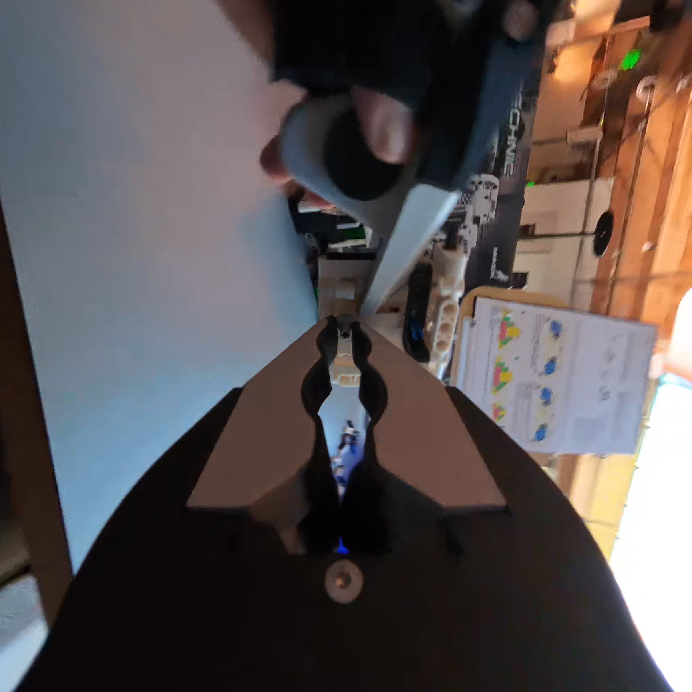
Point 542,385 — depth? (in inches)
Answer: About 24.8 inches.
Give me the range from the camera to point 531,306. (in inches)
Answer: I'd estimate 24.5 inches.
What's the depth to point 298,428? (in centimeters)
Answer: I'd say 8.1 centimeters.
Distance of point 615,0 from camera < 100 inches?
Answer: No.
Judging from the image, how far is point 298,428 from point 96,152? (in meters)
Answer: Somewhere around 0.134 meters.
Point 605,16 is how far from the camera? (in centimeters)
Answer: 494.4 centimeters or so.
